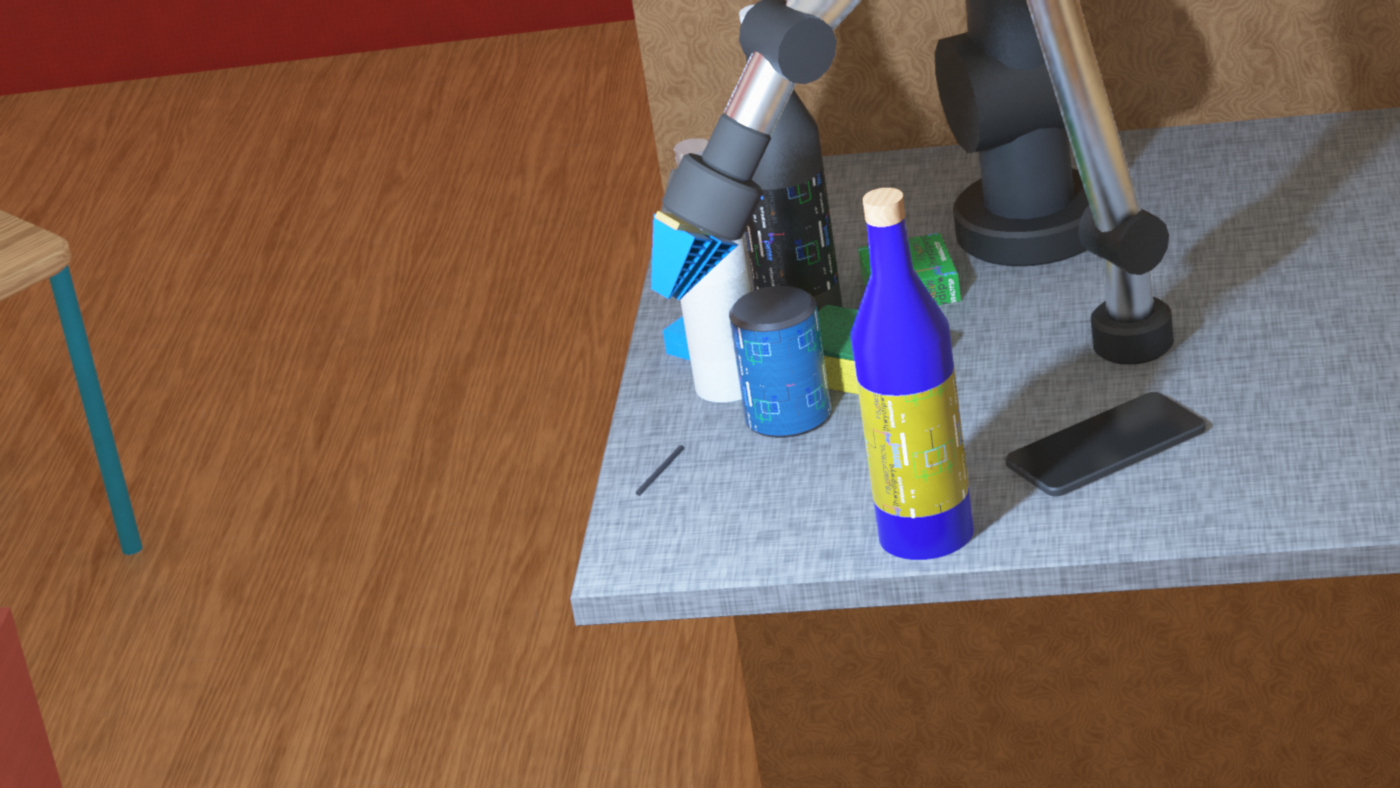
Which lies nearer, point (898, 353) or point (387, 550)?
point (898, 353)

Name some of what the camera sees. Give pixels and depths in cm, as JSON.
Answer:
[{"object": "can", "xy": [780, 361], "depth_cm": 281.6}]

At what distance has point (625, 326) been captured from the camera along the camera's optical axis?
4907 mm

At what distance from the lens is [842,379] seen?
114.24 inches

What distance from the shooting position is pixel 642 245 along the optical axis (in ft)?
16.810

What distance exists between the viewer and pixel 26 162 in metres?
5.716

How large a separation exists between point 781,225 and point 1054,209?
278 mm

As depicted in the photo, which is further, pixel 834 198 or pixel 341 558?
pixel 341 558

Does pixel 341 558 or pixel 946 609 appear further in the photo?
pixel 341 558

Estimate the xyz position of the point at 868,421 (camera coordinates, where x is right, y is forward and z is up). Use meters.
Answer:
(0.130, 2.623, -0.021)

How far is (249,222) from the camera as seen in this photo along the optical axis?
5.389m

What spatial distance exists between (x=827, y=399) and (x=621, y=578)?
274 mm

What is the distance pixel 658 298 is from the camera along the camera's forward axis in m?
3.108

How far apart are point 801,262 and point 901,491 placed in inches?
15.19

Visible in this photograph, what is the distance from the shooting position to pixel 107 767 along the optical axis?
4.115 metres

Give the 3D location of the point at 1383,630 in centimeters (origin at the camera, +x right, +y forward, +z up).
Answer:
(71.1, 353.1, -24.6)

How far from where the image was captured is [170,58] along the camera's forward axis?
5.938 meters

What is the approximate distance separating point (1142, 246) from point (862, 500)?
0.326 meters
